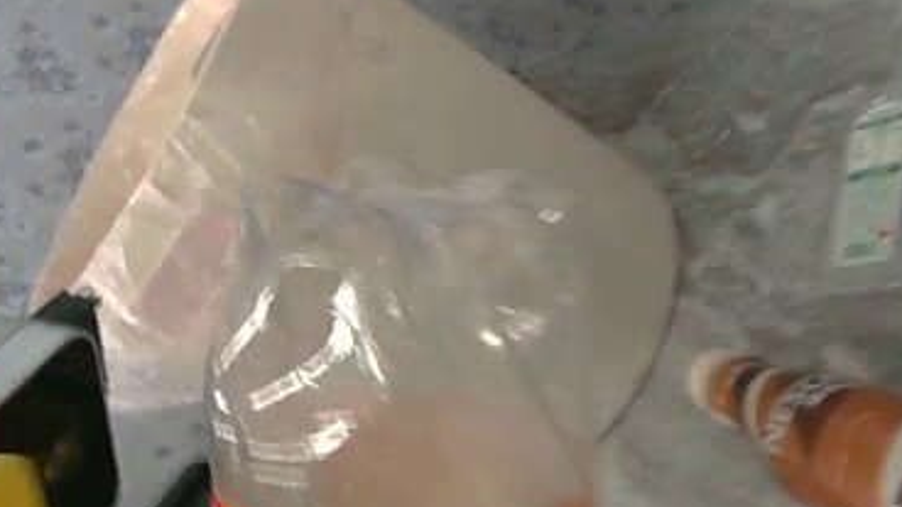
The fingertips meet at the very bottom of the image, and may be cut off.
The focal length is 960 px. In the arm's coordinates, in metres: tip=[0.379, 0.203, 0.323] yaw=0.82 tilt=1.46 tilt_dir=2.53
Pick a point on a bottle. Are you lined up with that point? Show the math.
Bottle: at (898, 229)
Where the gripper would land if lowered straight down: below the picture
Gap right in the picture ≈ -0.029 m
Gap up in the picture ≈ 0.226 m
Picture right, in the arm's axes = (cos(yaw), sin(yaw)) = (cos(0.82), sin(0.82)) = (0.682, 0.731)
Picture up, in the arm's axes = (-sin(yaw), cos(yaw)) = (-0.731, 0.682)
Move = gap right * picture right + gap up * picture up = -0.029 * (0.682, 0.731) + 0.226 * (-0.731, 0.682) = (-0.185, 0.133) m
Target = tip + move = (0.379, 0.203) + (-0.185, 0.133) = (0.194, 0.336) m
Length of the move = sqrt((-0.185)^2 + 0.133^2) = 0.228 m
Lined up (within 0.02 m)? 0.228 >= 0.02, so no
